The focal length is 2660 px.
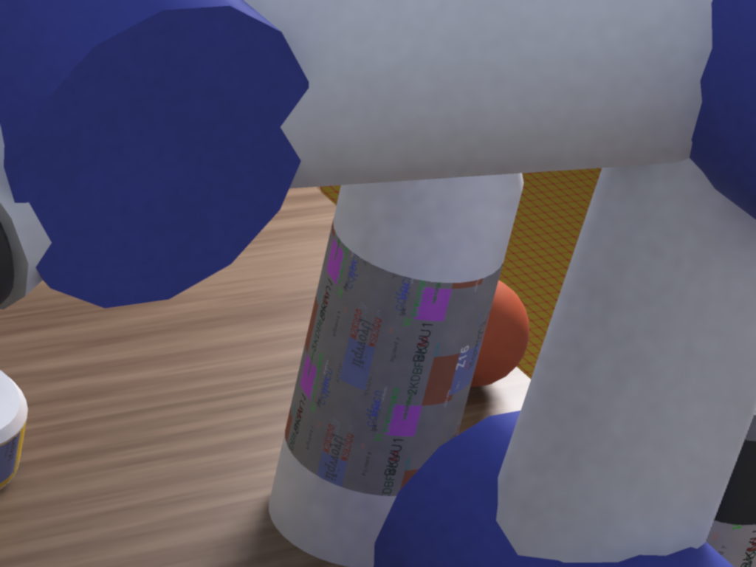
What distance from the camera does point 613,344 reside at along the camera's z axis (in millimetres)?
940

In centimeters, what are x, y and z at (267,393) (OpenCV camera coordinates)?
(-5.4, 5.4, 130.3)

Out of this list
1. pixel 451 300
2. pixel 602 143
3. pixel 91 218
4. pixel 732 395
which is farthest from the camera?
pixel 451 300

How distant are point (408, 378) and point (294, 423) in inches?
2.67

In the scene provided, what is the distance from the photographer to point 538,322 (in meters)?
3.235

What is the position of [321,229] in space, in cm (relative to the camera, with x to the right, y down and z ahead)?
(-3.1, -3.0, 146.4)

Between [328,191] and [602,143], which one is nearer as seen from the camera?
[602,143]

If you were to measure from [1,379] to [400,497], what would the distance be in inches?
9.91

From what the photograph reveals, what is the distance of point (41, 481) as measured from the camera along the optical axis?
3.929 ft

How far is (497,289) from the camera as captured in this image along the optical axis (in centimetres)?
132.6

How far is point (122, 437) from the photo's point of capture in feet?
4.077

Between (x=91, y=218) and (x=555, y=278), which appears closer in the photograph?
(x=91, y=218)

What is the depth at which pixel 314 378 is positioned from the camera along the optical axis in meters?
1.163

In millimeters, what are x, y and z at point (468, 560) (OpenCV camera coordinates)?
(34, 104, 996)

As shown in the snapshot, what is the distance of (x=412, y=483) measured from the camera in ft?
3.363

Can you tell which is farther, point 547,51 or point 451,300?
point 451,300

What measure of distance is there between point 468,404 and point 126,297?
0.511 metres

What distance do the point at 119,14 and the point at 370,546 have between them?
447 millimetres

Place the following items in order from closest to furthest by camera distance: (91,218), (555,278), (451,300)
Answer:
(91,218)
(451,300)
(555,278)

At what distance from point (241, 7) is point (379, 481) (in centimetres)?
39.4

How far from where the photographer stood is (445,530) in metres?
1.007

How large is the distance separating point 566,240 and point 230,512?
7.419ft

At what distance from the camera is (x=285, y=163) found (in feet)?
2.790
